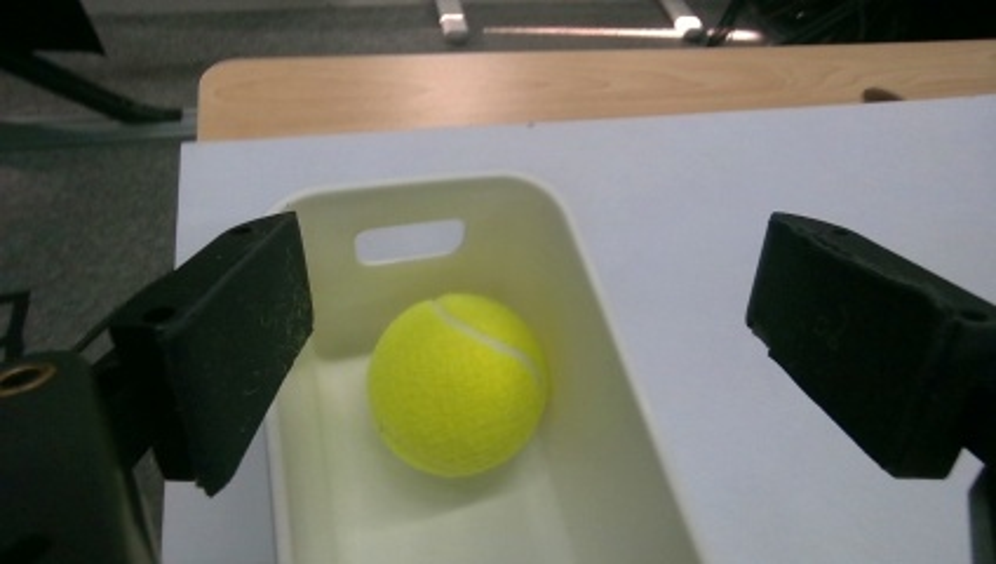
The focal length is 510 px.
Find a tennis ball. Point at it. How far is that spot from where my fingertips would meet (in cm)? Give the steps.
Where the fingertips would meet: at (520, 260), depth ≈ 10.8 cm
Tennis ball: at (459, 381), depth ≈ 17.3 cm
Forward = object depth - fingertip depth = 17.3 - 10.8 = 6.5 cm
Right of the fingertips ≈ -1.8 cm
Down from the fingertips ≈ 3.8 cm
Total distance = √(forward² + right² + down²) = √(6.5² + (-1.8)² + 3.8²) = 7.7 cm
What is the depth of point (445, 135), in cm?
31.3
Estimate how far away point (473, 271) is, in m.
0.207
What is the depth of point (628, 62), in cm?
42.0
